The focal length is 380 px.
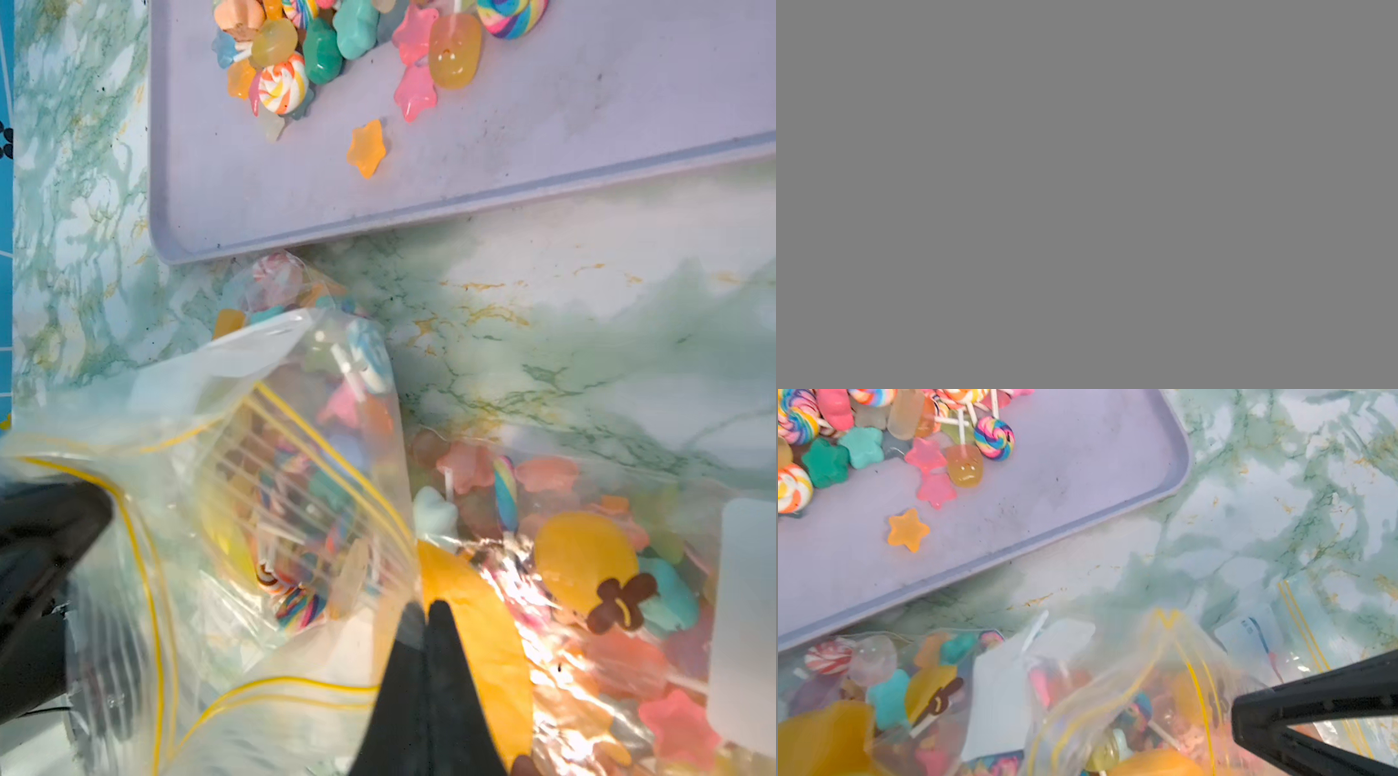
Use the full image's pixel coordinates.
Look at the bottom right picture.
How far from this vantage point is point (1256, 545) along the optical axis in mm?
293

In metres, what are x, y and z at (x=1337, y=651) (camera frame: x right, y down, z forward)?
(0.166, 0.046, 0.286)

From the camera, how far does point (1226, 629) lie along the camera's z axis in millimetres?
255

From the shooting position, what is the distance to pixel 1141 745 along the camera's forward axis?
0.190 metres

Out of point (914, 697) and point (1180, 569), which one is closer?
point (914, 697)

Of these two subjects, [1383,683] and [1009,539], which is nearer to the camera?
[1383,683]

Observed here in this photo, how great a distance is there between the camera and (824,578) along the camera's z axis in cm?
17.9

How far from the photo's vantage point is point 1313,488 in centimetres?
33.1

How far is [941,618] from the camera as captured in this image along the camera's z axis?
19.8cm

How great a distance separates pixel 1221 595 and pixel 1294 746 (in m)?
0.134

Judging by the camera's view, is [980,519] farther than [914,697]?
Yes

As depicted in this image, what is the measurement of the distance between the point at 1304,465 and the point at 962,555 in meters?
0.276

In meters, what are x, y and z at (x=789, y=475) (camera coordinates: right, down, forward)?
(-0.149, -0.050, 0.174)

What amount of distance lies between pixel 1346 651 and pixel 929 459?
29.8 centimetres

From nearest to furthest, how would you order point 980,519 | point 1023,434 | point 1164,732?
point 1164,732 → point 980,519 → point 1023,434

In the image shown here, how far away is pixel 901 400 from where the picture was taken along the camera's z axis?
0.662ft

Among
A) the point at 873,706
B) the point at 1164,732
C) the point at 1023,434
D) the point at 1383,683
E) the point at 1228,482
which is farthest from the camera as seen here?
the point at 1228,482

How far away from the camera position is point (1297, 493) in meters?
0.323

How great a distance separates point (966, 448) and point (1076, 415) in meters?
0.083

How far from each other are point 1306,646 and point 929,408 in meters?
0.274

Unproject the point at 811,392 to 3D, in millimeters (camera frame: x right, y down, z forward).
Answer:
(-143, -92, 183)

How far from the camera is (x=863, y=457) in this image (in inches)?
7.67

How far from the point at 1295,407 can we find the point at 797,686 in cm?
40.0
